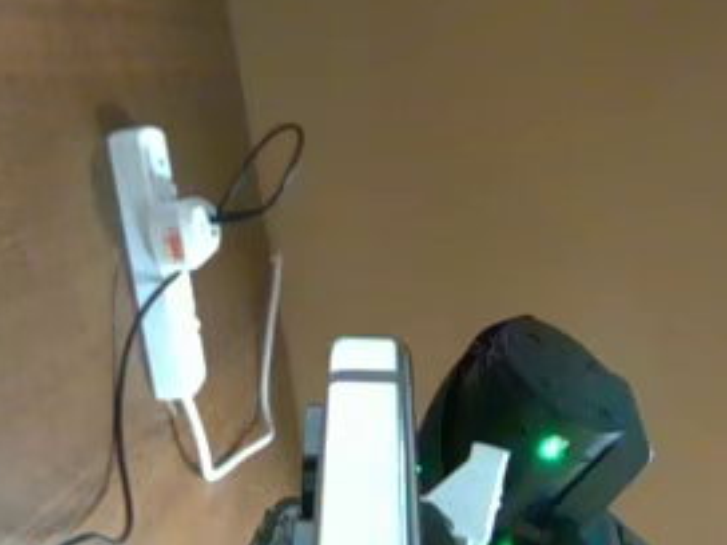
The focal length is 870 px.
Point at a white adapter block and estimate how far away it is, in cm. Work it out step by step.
Position in the image: (140, 161)
Endpoints: (135, 130), (182, 399)
Size in the image = √((182 - 135)² + (399 - 130)²) = 273 px
Actual size ≈ 20.5 cm
Distance = focal length · actual size / size in the image = 870 · 20.5 / 273 = 65.3 cm
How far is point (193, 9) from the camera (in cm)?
86.3
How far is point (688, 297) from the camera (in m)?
0.977
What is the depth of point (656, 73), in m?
0.949
